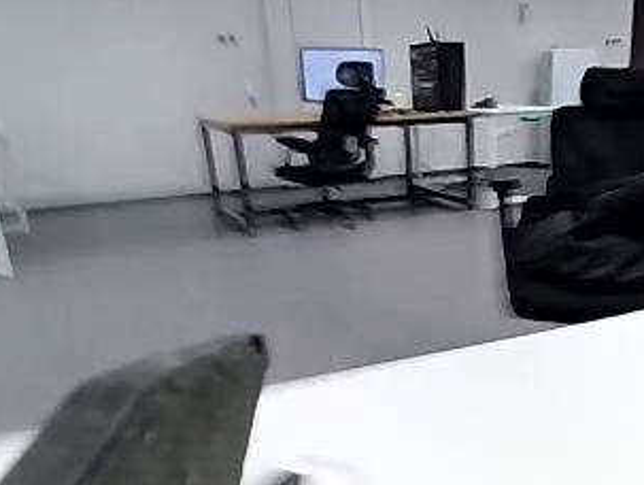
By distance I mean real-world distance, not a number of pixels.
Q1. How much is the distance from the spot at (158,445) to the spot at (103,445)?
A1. 0.7 centimeters

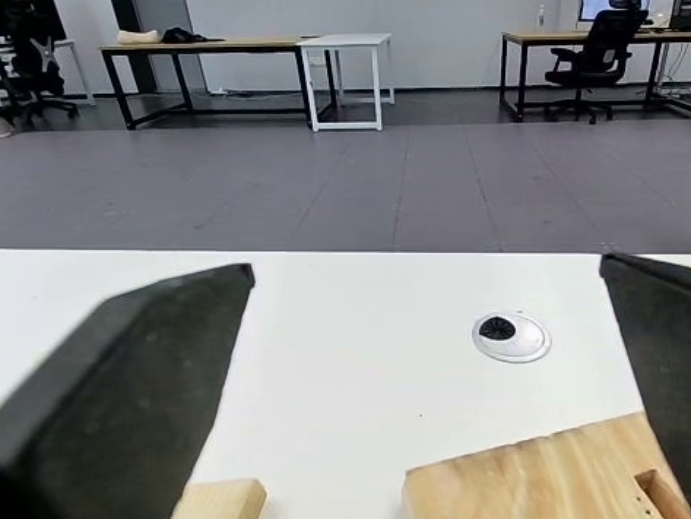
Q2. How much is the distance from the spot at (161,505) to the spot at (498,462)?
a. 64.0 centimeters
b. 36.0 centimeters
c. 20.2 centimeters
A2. c. 20.2 centimeters

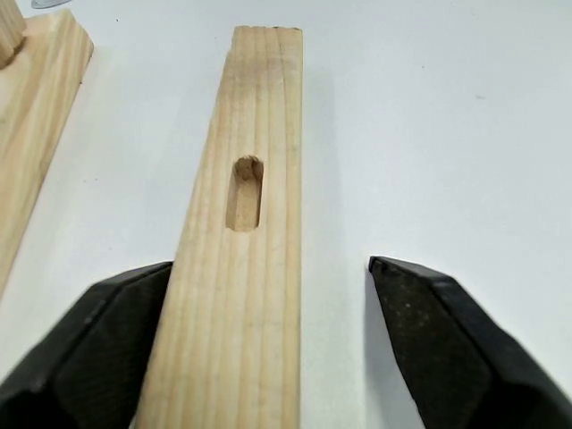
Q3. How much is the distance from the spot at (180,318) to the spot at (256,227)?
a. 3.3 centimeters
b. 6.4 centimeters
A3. a. 3.3 centimeters

